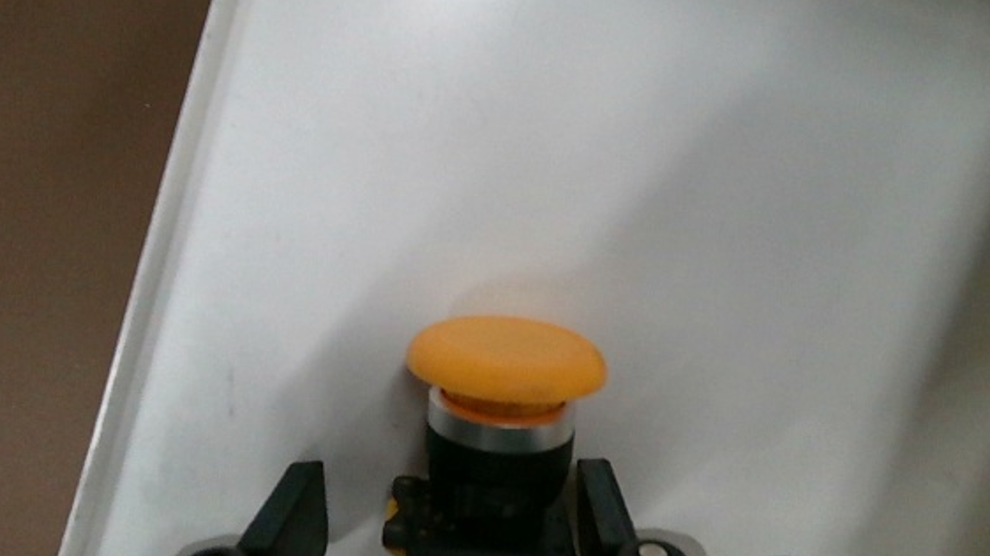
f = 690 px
(1) What's the depth to the button? Answer in a sentence.
Solution: The estimated depth of the button from the camera is 123 mm.
